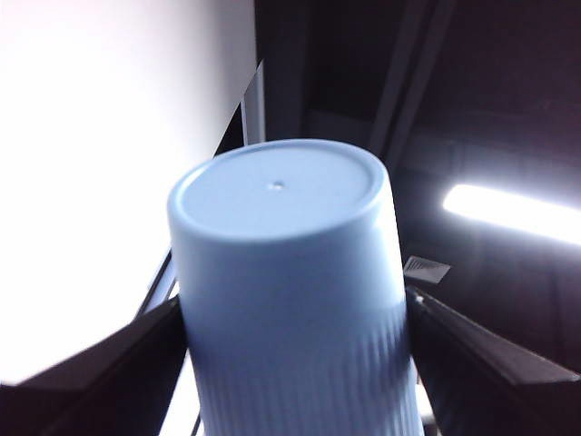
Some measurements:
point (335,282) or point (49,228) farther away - Point (49,228)
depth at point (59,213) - 953 millimeters
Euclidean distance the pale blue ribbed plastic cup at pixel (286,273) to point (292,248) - 6 millimeters
